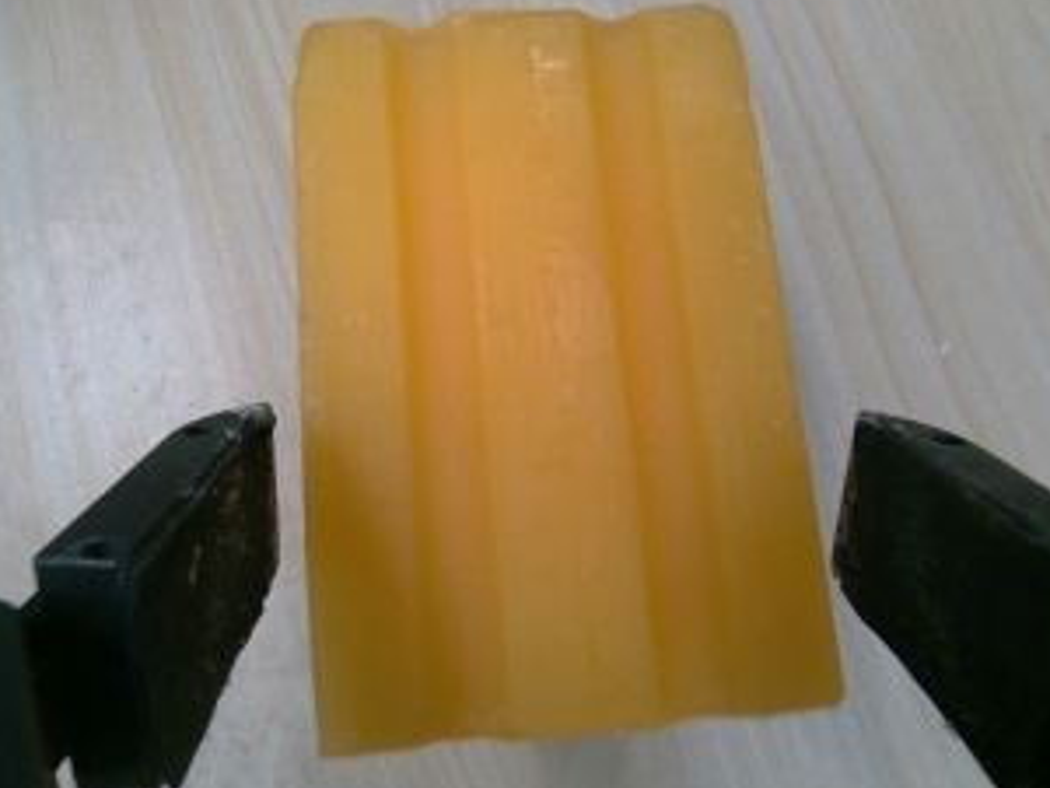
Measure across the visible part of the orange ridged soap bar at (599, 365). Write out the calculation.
Real span: about 6.9 cm
Opposite edges: (301, 391), (789, 350)
Span in the image = sqrt((789 - 301)^2 + (391 - 350)^2) = 490 px
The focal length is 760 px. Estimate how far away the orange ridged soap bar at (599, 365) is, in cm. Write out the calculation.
Depth = focal length * real span / span in the image = 760 * 6.9 / 490 = 10.7 cm
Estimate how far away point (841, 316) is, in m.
0.197
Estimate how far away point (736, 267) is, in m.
0.107
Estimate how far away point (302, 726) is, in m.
0.178
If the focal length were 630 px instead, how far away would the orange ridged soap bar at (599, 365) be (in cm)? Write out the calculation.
Depth = focal length * real span / span in the image = 630 * 6.9 / 490 = 8.9 cm
